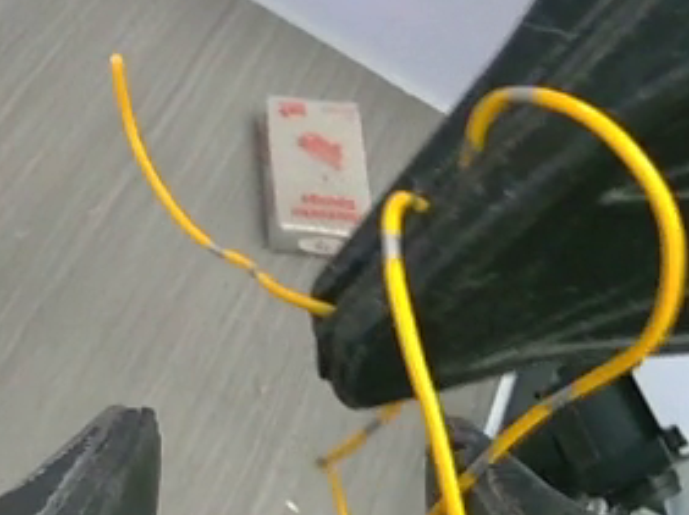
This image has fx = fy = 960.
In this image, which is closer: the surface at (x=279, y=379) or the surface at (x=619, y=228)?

surface at (x=619, y=228)

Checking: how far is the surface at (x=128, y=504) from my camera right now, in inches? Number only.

4.7

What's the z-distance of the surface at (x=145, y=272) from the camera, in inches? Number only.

23.7

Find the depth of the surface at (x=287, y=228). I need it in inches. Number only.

24.8

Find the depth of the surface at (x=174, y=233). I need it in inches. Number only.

24.6

